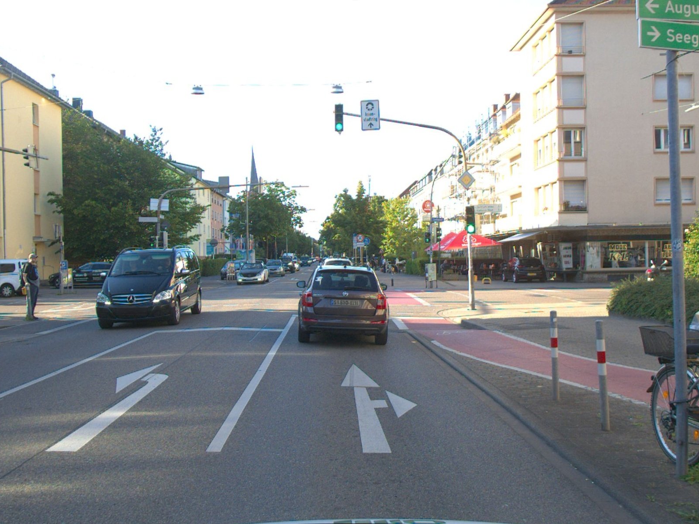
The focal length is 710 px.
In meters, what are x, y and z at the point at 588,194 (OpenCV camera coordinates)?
(13.29, -3.58, 39.19)

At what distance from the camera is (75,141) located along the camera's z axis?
2092 inches

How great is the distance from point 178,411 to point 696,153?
39.2 meters

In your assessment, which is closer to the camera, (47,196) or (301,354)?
(301,354)

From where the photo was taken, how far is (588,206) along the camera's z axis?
39148mm

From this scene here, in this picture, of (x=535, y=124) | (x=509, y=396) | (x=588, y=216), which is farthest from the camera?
(x=535, y=124)

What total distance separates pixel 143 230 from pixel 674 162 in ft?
106

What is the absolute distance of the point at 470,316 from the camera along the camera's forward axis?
1982 cm

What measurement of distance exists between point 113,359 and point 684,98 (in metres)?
37.6

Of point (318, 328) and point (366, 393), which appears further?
point (318, 328)

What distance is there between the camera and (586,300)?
24.7 meters

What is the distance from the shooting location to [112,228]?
147 ft

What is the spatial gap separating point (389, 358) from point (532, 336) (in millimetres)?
3561

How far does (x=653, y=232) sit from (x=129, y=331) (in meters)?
31.9

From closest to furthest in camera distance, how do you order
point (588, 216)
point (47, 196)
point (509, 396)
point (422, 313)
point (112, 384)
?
point (509, 396) → point (112, 384) → point (422, 313) → point (588, 216) → point (47, 196)

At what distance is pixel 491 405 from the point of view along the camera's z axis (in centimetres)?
763

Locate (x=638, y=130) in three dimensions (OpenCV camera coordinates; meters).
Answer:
(16.11, -6.98, 39.26)

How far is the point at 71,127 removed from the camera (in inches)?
2136

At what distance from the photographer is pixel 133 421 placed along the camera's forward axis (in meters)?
6.73

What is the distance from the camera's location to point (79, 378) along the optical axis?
375 inches

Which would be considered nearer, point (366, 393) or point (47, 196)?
point (366, 393)

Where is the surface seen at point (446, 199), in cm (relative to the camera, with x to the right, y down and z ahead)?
(1045, -644, 7577)

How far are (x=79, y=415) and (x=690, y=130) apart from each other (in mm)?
40113
